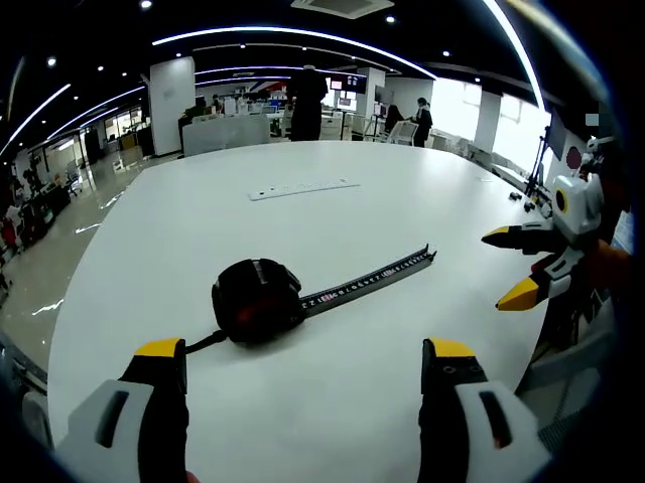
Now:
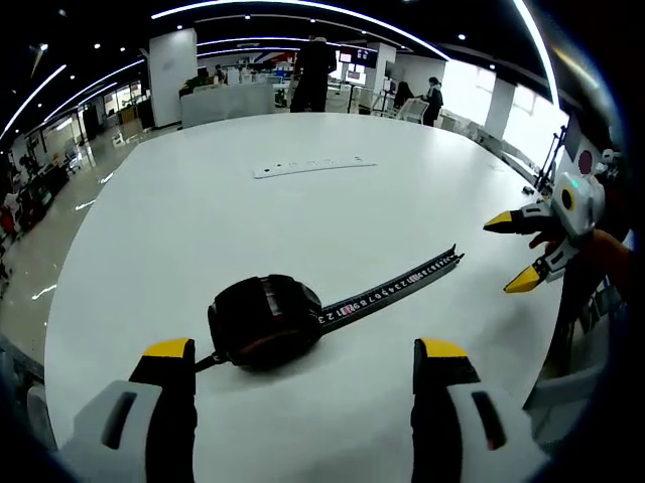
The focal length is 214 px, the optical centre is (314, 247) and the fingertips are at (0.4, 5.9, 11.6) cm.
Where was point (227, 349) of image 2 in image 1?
[225, 325]
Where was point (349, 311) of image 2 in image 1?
[328, 298]
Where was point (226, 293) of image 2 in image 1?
[227, 271]
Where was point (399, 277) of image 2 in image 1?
[374, 272]
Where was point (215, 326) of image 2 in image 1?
[218, 299]
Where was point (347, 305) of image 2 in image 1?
[327, 294]
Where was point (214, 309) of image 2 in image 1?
[217, 286]
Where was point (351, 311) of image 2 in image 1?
[330, 298]
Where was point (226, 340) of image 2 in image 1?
[226, 314]
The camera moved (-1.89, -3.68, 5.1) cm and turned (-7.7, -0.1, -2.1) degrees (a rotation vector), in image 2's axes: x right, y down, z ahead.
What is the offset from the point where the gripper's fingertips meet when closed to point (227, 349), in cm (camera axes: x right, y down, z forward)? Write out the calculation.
Match in image 1: (225, 325)
Lens distortion: too large to triangulate
Depth by eye ≈ 12.6 cm
Right of the camera ≈ -6.0 cm
Down from the camera ≈ 7.0 cm
Offset = (right, down, depth) - fingertips = (-6.0, 7.0, 12.6) - (0.4, 5.9, 11.6) = (-6.4, 1.1, 1.0) cm
Between the fingers? no
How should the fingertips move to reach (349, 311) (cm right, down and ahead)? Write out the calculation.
Match in image 1: (328, 298)
Lens distortion: small
Without the rotation = (328, 298) rotated by (7.7, 0.1, 2.1) degrees = (327, 269)
Shift in y = 269 - 311 = -42 px
Pixels from centre = 269 - 247 = 22 px
Depth = (focal length × move down - pixels from centre × move ahead) / shift = (214 × (-3.68) - 22 × 5.1) / (-42) = (-787.52 - 112.2) / (-42) = -899.72 / (-42) = 21.4 cm
Right of the camera ≈ 3.6 cm
Down from the camera ≈ 6.7 cm
Offset = (right, down, depth) - fingertips = (3.6, 6.7, 21.4) - (0.4, 5.9, 11.6) = (3.2, 0.8, 9.8) cm
Between the fingers? no
